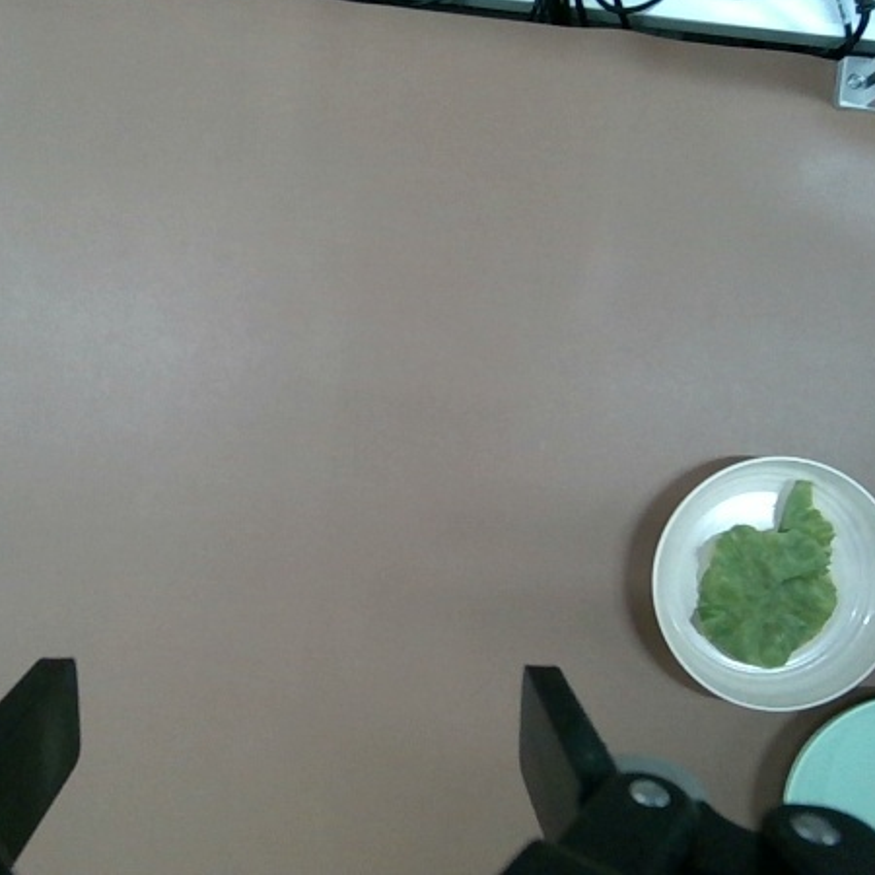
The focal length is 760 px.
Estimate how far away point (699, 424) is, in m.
0.605
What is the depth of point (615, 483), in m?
0.605
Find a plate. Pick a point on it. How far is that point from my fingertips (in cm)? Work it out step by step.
Where the fingertips would meet: at (300, 701), depth ~ 16.4 cm
Plate: at (741, 494), depth ~ 59.4 cm
Ahead = object depth - fingertip depth = 59.4 - 16.4 = 43.0 cm
Right of the fingertips ~ 32.2 cm
Down from the fingertips ~ 0.0 cm
Distance = sqrt(ahead**2 + right**2 + down**2) = sqrt(43.0**2 + 32.2**2 + 0.0**2) = 53.7 cm
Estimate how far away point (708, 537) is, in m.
0.597
